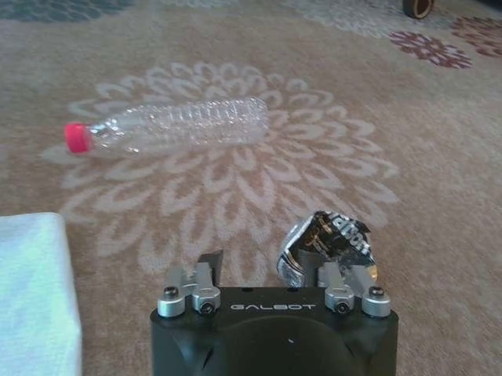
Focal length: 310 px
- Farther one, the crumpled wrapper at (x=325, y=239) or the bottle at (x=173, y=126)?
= bottle
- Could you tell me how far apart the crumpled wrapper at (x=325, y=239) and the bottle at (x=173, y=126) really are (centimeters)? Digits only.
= 21.9
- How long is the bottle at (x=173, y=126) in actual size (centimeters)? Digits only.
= 23.7
